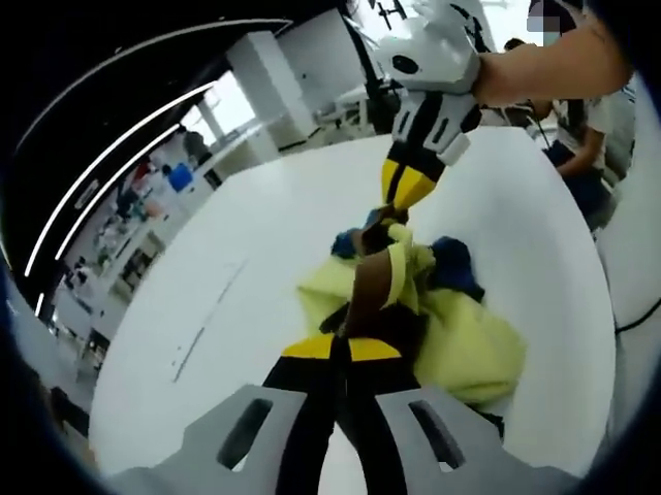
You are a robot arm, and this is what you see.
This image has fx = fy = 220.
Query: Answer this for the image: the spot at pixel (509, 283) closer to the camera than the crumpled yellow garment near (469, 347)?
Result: No.
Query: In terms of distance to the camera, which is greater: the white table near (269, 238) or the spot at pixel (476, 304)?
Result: white table near (269, 238)
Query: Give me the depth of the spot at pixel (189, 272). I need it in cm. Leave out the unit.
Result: 45.5
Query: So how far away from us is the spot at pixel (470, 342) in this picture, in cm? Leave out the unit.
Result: 13.3
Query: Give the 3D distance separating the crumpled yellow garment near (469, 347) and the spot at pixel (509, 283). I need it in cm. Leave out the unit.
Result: 10.1
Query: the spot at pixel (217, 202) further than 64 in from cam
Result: No.
